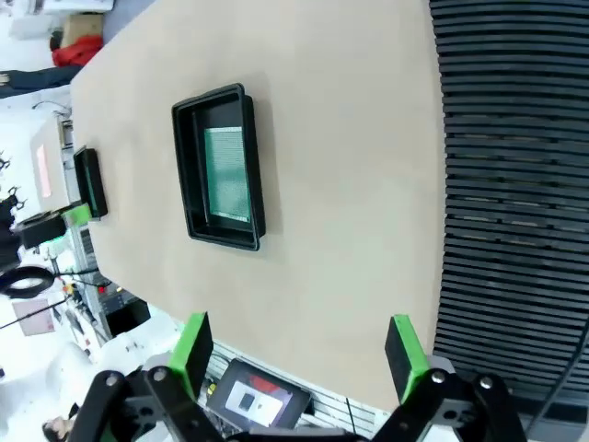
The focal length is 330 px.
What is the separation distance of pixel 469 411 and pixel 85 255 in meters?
2.018

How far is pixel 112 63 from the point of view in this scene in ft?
1.804

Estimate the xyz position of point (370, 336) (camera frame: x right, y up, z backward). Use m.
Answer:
(0.085, -0.120, -0.348)

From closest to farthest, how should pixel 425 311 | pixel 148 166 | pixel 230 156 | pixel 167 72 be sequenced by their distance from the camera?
pixel 425 311
pixel 230 156
pixel 167 72
pixel 148 166

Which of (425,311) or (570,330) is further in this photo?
(425,311)

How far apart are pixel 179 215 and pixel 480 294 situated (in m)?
0.445

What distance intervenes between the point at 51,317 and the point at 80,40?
8.056ft

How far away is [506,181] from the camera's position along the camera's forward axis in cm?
20.6

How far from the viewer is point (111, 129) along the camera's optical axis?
603 millimetres

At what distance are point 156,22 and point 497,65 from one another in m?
0.497

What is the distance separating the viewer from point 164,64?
44.2cm

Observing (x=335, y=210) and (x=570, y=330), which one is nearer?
(x=570, y=330)

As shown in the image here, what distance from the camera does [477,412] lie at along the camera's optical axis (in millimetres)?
80

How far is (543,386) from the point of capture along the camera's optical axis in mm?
210

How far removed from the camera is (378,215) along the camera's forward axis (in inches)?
12.04

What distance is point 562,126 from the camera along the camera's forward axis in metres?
0.166

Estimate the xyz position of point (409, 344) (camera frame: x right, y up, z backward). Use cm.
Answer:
(4.2, -4.2, -11.0)

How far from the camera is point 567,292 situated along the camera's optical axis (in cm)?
18.9

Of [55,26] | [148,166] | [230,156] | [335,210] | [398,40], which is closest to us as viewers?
[398,40]

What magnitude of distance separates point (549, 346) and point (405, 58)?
0.276m

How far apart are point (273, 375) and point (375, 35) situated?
69.6cm

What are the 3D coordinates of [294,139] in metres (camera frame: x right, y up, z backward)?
(0.001, 0.095, -0.339)

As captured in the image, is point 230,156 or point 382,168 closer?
point 382,168
